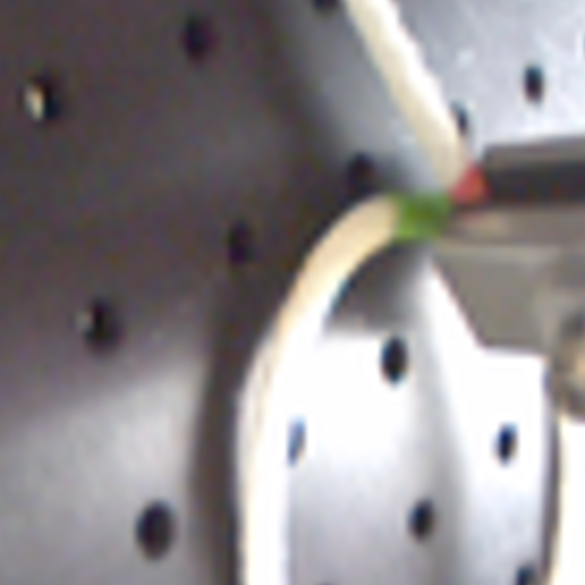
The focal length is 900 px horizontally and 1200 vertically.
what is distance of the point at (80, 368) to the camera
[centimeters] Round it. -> 12 cm
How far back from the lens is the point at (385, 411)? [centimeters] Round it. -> 15 cm
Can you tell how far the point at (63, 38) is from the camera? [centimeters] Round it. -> 12 cm
